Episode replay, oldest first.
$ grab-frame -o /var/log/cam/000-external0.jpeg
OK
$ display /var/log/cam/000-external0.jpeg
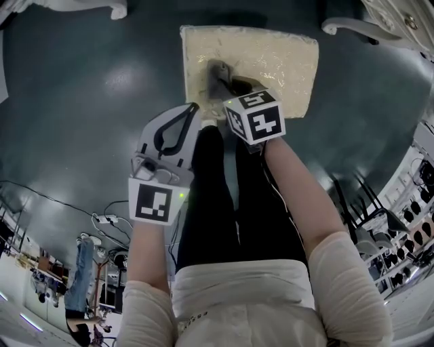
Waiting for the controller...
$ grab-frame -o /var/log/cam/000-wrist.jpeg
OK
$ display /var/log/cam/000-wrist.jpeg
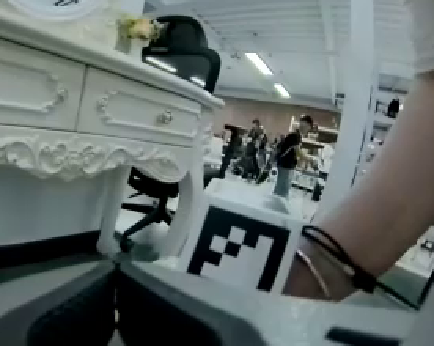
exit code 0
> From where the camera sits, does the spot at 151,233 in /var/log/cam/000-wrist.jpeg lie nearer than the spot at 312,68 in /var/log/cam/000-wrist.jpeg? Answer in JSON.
{"result": true}
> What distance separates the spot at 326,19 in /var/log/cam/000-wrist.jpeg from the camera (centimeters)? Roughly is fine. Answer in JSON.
{"result_cm": 302}
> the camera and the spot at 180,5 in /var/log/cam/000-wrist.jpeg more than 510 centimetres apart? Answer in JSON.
{"result": false}
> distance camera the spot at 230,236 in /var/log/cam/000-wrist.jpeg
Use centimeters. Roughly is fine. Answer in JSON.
{"result_cm": 15}
